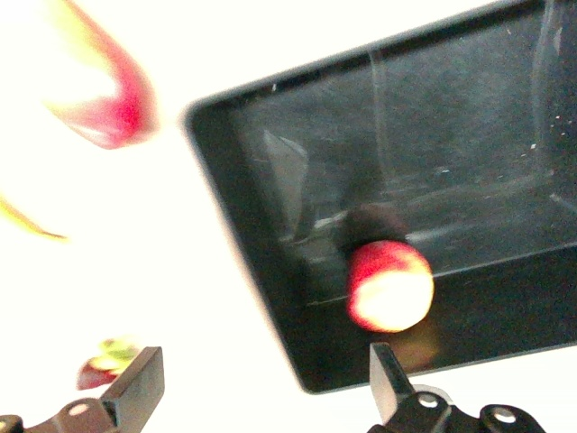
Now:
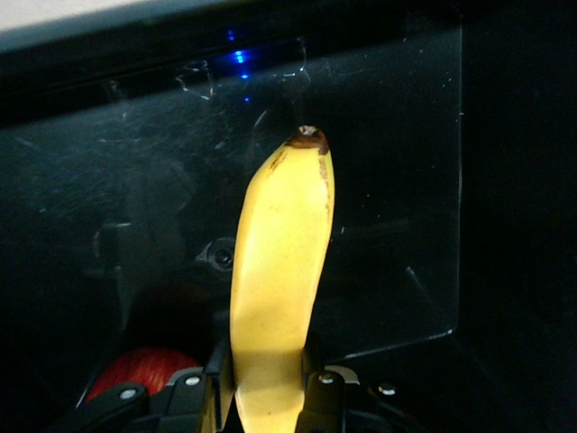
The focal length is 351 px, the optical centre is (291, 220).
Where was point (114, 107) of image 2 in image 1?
[390, 60]
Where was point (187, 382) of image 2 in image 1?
on the gripper
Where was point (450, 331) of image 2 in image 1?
out of view
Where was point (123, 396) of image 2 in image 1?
on the gripper
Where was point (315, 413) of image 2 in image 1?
on the gripper
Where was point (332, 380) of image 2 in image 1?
on the gripper
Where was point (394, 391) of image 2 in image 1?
on the gripper
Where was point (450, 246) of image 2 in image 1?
out of view
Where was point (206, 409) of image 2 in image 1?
on the gripper
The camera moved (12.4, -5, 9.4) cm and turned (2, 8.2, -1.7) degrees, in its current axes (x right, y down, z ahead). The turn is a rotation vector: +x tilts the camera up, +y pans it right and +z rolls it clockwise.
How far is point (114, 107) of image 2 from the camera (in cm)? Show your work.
Match in image 1: (390, 60)
Lens distortion: small
Without the rotation = (390, 60) rotated by (-2, -8.2, 1.7) degrees = (341, 81)
Disparity in x = 341 - 114 = 227 px
Pixels from centre = 341 - 291 = 50 px
Depth = (focal length * move right - pixels from centre * move ahead) / disparity = (351 * 12.4 - 50 * 9.4) / 227 = (4352.4 - 470) / 227 = 3882.4 / 227 = 17.1 cm
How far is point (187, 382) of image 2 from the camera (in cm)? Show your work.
Match in image 1: it moves with the camera, so can't triangulate
Estimated depth: about 11.6 cm
